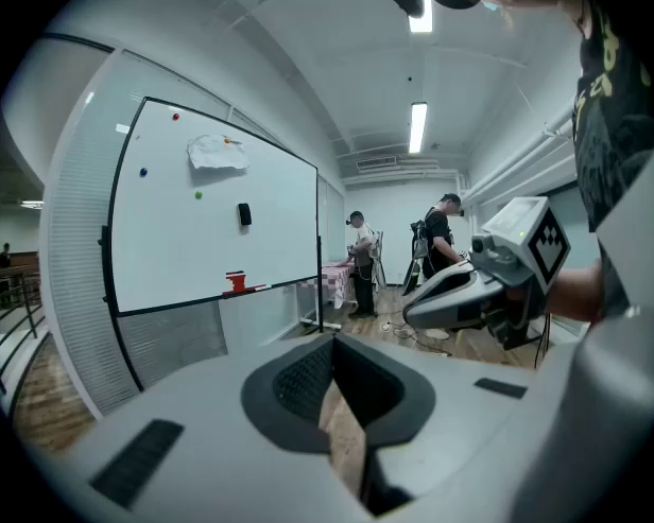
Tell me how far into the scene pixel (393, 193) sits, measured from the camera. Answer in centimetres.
389.4 centimetres
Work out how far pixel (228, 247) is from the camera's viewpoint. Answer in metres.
0.689 metres
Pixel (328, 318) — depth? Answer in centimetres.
225.9 centimetres
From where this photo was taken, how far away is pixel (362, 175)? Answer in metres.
3.888 metres
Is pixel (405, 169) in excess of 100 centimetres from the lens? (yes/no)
yes
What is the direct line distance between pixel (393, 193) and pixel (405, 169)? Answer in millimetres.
707 millimetres
